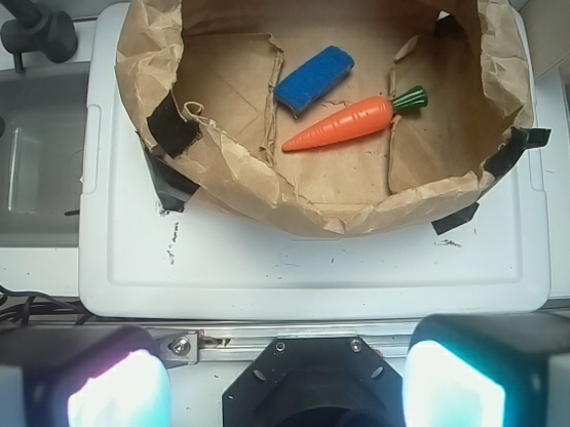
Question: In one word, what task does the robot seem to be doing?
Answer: Picking

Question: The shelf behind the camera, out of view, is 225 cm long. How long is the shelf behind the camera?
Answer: 225 cm

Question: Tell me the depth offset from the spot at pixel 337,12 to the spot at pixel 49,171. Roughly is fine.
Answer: How much farther the spot at pixel 49,171 is than the spot at pixel 337,12 from the camera: 0.07m.

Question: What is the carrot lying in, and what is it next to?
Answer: The carrot is in the brown paper bag, next to a blue sponge-like block.

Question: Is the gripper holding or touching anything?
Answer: No, the gripper is empty and not touching anything.

